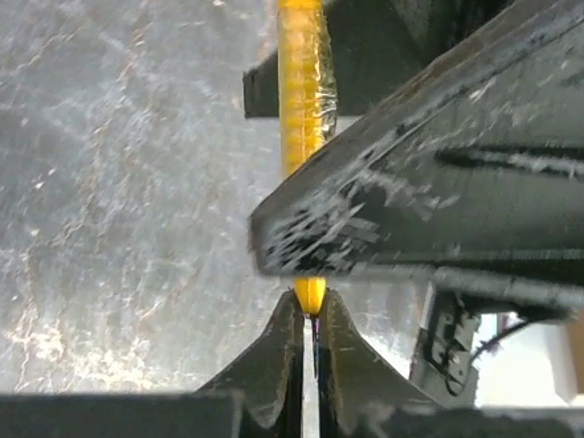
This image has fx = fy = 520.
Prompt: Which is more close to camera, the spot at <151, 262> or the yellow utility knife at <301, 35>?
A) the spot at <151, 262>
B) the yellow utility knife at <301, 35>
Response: B

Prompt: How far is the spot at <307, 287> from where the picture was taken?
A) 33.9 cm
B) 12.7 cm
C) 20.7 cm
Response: B

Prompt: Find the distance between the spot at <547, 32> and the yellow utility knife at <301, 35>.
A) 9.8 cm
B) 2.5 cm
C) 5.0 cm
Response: C

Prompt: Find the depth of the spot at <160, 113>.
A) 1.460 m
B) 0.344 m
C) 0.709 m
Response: B

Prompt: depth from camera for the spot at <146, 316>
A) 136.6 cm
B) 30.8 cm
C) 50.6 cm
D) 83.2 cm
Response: B

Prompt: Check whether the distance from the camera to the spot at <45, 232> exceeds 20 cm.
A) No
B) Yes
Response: B

